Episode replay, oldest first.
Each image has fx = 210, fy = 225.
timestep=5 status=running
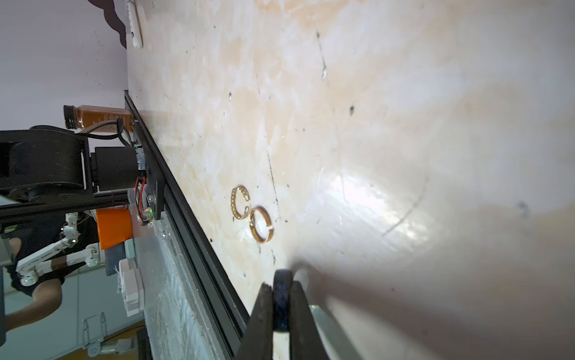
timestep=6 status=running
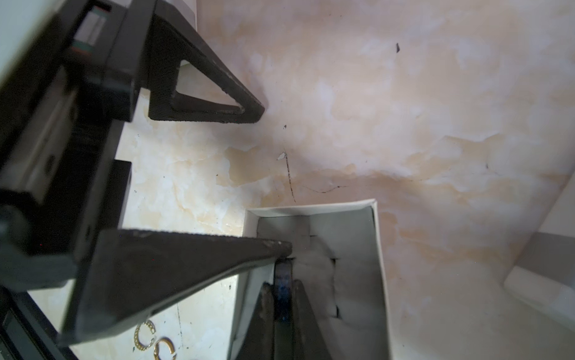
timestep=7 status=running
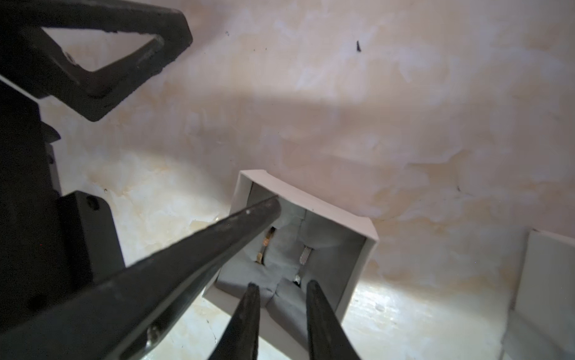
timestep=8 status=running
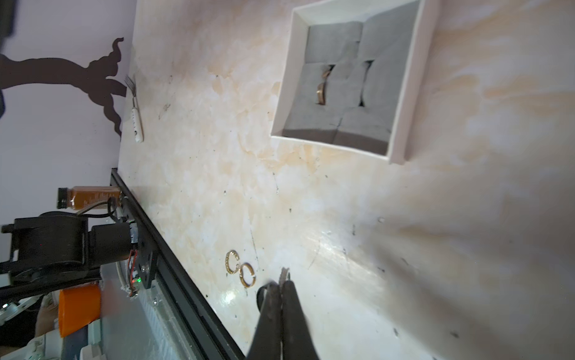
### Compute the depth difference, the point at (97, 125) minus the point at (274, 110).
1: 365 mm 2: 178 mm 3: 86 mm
1

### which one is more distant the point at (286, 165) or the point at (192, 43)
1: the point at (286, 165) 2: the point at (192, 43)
2

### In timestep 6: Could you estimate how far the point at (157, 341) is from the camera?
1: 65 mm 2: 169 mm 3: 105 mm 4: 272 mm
2

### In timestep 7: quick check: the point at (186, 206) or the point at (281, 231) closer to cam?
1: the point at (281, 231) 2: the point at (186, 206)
1

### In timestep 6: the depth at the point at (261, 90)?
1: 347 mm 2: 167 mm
2

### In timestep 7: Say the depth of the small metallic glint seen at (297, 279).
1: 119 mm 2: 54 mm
1

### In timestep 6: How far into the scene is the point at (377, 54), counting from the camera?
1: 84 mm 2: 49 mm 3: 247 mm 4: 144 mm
4

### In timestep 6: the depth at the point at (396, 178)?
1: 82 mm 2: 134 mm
2

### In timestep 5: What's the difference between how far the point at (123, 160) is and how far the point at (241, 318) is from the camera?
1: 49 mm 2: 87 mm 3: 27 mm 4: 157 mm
4

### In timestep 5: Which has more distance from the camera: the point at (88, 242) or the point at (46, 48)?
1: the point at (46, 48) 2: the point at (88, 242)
2

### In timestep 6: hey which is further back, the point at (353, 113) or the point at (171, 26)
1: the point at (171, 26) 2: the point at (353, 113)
2

